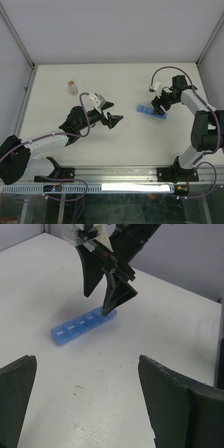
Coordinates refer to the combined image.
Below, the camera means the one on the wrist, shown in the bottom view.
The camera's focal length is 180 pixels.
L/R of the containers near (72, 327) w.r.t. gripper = left
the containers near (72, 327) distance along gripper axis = 18.8 centimetres
